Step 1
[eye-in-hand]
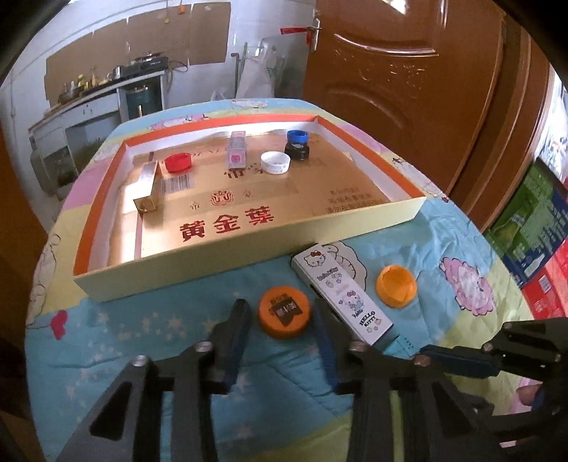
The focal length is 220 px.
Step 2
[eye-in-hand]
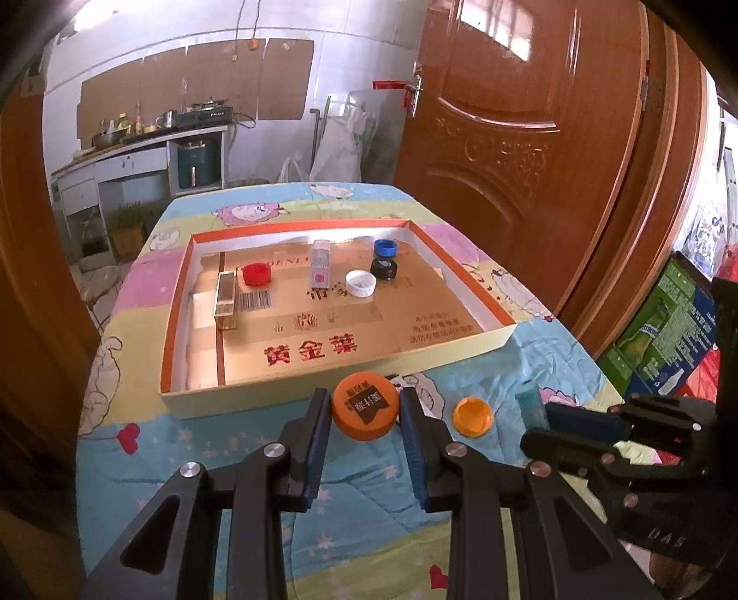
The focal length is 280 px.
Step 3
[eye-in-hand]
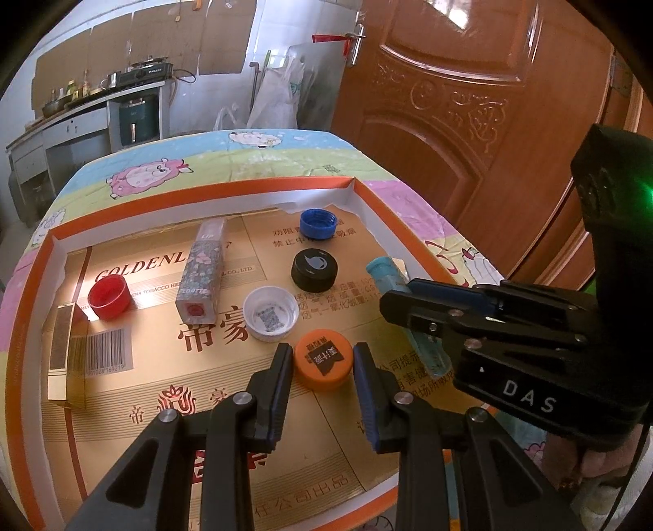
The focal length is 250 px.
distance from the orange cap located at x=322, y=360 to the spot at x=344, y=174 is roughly 279 millimeters
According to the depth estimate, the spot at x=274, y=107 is 1006 millimeters from the camera.
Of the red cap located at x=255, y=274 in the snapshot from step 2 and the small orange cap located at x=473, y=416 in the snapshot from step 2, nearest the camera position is the small orange cap.
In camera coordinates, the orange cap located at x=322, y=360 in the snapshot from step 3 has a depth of 116 millimeters.
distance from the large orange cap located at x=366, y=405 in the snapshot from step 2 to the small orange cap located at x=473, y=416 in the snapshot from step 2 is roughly 117 millimeters
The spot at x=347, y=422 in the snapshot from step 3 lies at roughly 113 millimeters from the camera.
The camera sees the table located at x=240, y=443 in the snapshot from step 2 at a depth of 159 millimeters.
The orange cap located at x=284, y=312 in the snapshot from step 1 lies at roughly 117 millimeters from the camera.
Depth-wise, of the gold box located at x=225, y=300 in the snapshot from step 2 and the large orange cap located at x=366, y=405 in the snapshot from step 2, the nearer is the large orange cap.
